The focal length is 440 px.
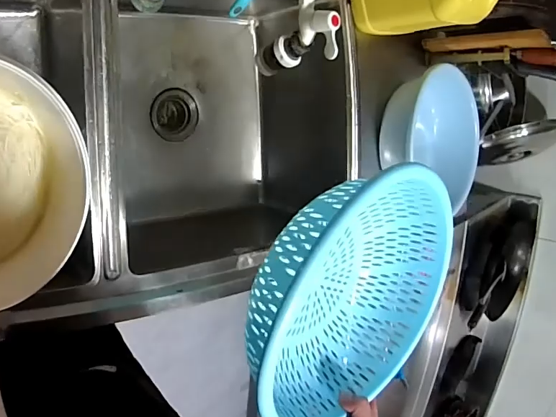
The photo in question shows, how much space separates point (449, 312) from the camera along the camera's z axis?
1.376 metres

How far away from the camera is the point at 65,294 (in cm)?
56.1

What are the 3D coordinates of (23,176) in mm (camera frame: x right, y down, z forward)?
(-348, -40, 538)

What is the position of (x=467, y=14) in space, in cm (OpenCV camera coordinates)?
(36.3, -31.0, 68.5)

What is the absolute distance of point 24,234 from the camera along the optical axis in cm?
54.4

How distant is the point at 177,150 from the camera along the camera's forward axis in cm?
94.5

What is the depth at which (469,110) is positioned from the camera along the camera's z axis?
97.1cm

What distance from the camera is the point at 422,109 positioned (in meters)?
1.010

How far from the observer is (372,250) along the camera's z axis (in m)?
0.578

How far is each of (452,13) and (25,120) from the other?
0.704 meters

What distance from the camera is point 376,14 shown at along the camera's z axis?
77.4cm

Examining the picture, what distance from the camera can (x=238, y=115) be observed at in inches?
39.77

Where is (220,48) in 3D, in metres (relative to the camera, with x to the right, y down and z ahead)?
(-0.121, -0.360, 0.956)
